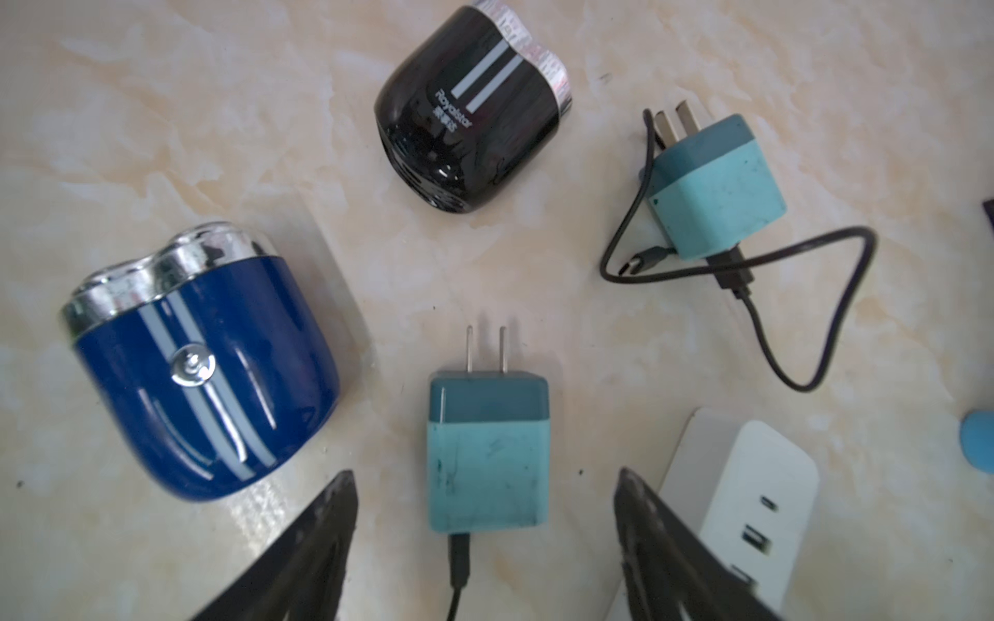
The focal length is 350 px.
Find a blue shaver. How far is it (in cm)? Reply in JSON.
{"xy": [199, 365], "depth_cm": 9.3}
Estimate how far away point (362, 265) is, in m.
0.135
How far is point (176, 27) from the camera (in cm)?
13.3
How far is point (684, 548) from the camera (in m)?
0.070
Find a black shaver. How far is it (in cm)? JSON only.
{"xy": [473, 112], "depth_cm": 11.8}
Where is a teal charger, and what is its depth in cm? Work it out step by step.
Position in the image: (486, 462)
Opposite edges: (427, 429), (549, 431)
Apparent span = √((549 − 427)² + (431 − 429)²) = 122 px
True span ≈ 4.0 cm
Distance = focal length × true span ÷ apparent span = 350 × 4.0 ÷ 122 = 11.5 cm
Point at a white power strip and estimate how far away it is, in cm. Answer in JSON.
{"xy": [753, 483], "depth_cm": 12.9}
